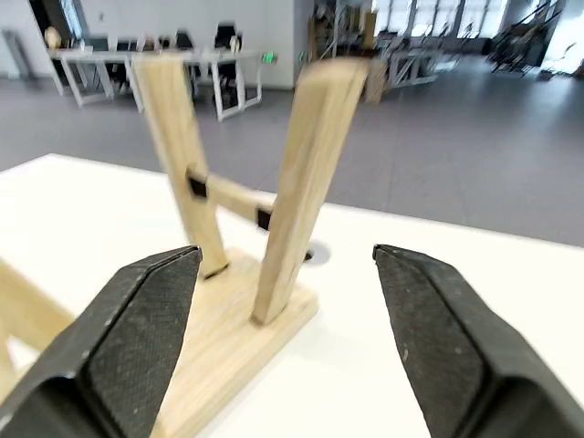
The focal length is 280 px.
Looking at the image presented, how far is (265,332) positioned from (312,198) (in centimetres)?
14.8

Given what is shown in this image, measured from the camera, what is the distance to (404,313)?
0.08 meters

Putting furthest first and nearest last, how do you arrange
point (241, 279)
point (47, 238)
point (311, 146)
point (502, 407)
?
point (47, 238)
point (241, 279)
point (311, 146)
point (502, 407)

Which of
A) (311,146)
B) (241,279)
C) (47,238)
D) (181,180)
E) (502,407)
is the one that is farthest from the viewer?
(47,238)

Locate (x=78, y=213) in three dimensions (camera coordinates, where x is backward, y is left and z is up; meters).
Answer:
(-0.459, 0.350, 0.036)

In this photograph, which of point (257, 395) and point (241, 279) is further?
point (241, 279)

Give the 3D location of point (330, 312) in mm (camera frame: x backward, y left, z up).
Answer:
(-305, -45, -85)

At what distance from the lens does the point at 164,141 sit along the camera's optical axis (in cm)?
20.6

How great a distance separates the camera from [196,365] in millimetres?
233

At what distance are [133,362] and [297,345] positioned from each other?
0.756 ft

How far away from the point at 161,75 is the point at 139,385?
194 millimetres

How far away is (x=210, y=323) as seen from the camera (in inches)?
10.42

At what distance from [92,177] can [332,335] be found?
0.57 meters

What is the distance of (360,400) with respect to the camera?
236 millimetres

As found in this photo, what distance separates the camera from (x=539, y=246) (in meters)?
0.39

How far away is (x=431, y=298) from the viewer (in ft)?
0.22

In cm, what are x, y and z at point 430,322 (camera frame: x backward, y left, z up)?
(-6.6, -3.3, -2.1)

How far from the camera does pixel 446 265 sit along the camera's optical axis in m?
0.07

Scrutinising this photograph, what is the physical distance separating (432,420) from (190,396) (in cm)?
20.1

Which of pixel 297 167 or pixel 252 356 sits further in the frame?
pixel 252 356

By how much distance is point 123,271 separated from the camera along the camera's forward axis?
7.2 centimetres

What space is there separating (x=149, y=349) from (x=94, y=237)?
0.42 meters

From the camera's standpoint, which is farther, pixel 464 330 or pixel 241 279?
pixel 241 279
